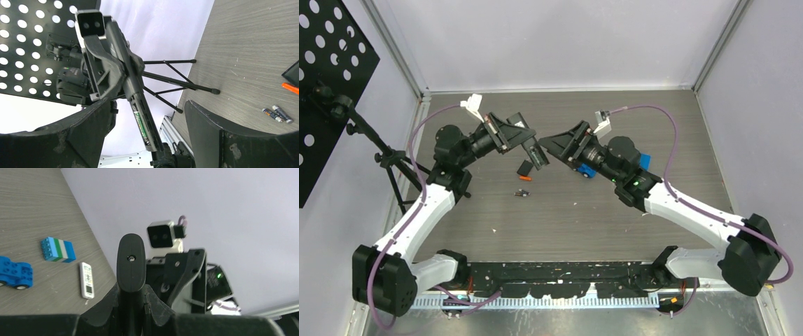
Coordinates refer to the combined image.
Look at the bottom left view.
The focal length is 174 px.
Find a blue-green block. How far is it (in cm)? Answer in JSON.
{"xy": [58, 249], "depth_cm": 52.0}
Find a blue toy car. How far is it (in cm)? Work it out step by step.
Position in the image: (8, 272)
Edge pixels: (7, 285), (10, 260)
Apparent size = √((10 - 7)² + (285 - 260)²) = 25 px
True size ≈ 5.4 cm
Depth = focal length · true size / apparent size = 174 · 5.4 / 25 = 37.6 cm
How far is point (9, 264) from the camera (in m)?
0.36
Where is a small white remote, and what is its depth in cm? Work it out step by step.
Position in the image: (86, 279)
Edge pixels: (85, 262), (88, 299)
Apparent size = √((88 - 85)² + (299 - 262)²) = 37 px
True size ≈ 13.4 cm
Depth = focal length · true size / apparent size = 174 · 13.4 / 37 = 63.0 cm
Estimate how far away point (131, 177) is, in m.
0.75
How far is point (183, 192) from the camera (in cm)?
72.3
